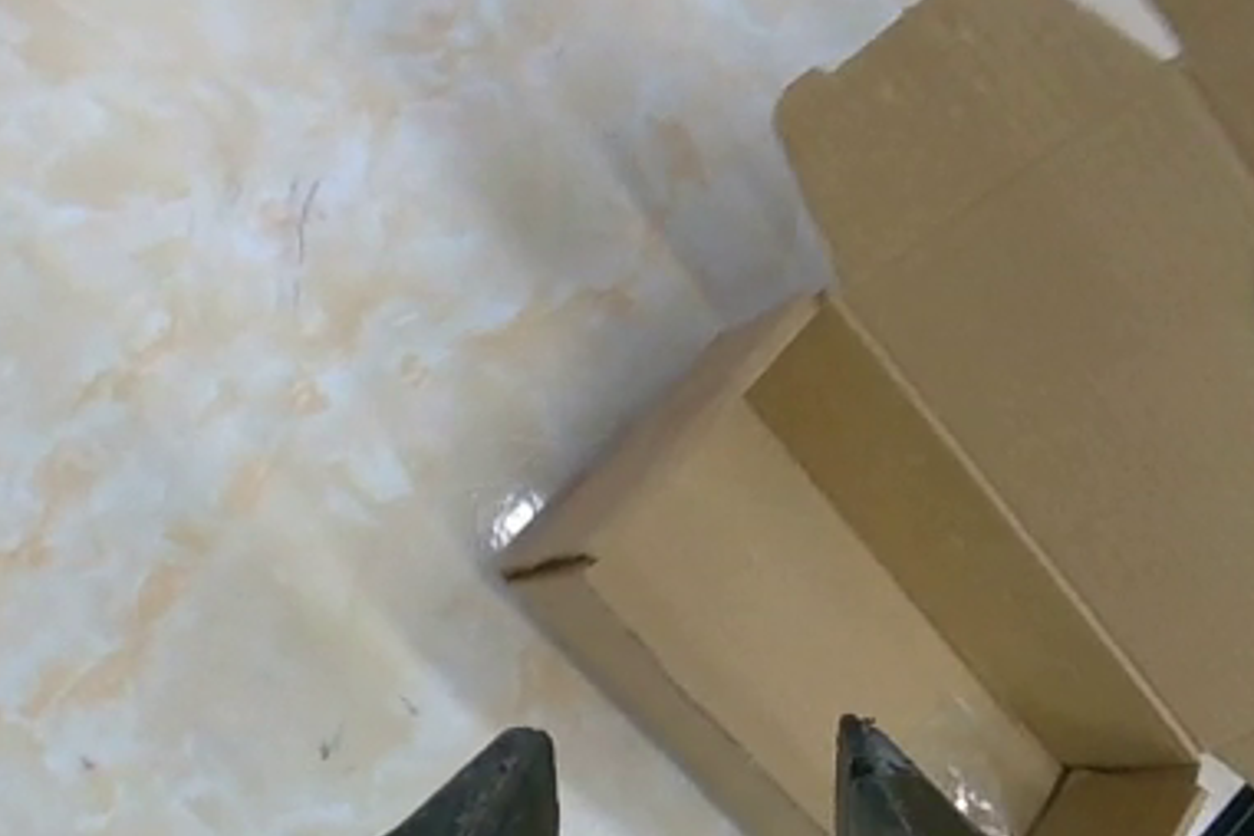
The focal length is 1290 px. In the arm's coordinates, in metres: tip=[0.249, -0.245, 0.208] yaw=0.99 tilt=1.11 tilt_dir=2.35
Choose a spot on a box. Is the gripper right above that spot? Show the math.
Box: at (1028, 501)
Spot straight below the gripper: (401, 812)
Error right in the picture ≈ 0.155 m
Error up in the picture ≈ 0.084 m
Picture right, in the arm's axes = (cos(yaw), sin(yaw)) = (cos(0.99), sin(0.99)) = (0.549, 0.836)
Picture up, in the arm's axes = (-sin(yaw), cos(yaw)) = (-0.836, 0.549)
Move = error right · picture right + error up · picture up = 0.155 · (0.549, 0.836) + 0.084 · (-0.836, 0.549) = (0.015, 0.176) m
New position = tip + move = (0.249, -0.245) + (0.015, 0.176) = (0.264, -0.069) m
Length of the move = √(0.015² + 0.176²) = 0.177 m
Lined up (within 0.02 m)? 0.177 ≥ 0.02, so no
